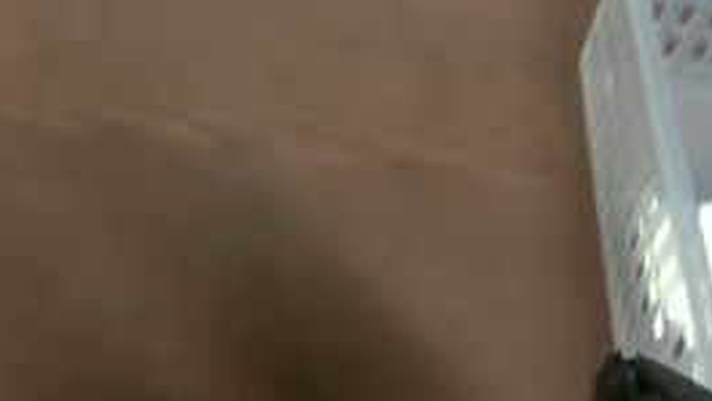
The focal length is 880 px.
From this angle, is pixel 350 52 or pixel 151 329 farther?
pixel 350 52

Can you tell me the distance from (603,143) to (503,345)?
10.3 cm

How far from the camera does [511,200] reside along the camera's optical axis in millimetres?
399

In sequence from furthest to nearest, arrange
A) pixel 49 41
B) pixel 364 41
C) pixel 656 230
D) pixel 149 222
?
pixel 364 41
pixel 49 41
pixel 149 222
pixel 656 230

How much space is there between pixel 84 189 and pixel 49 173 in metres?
0.018

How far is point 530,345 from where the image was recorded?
359mm

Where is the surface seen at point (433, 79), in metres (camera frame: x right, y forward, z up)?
(0.036, 0.435, 0.059)

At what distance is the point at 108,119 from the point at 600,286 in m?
0.219

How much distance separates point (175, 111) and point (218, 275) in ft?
0.292

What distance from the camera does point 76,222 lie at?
1.173 ft

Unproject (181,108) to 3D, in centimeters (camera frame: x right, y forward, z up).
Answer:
(-8.1, 40.1, 4.2)

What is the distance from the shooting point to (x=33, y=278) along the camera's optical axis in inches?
13.36

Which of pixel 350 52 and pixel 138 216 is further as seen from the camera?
pixel 350 52

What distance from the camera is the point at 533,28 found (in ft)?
1.527

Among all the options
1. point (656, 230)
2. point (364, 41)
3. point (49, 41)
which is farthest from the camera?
point (364, 41)

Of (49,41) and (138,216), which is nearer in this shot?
(138,216)

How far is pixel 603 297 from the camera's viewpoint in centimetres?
37.7

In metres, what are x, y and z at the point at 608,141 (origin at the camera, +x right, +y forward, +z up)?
(0.102, 0.390, 0.026)

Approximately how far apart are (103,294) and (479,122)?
191 mm

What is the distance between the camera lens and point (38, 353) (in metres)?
0.322

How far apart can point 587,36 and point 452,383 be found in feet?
0.689

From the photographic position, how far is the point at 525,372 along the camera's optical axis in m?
0.352

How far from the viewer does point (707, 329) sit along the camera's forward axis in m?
0.274
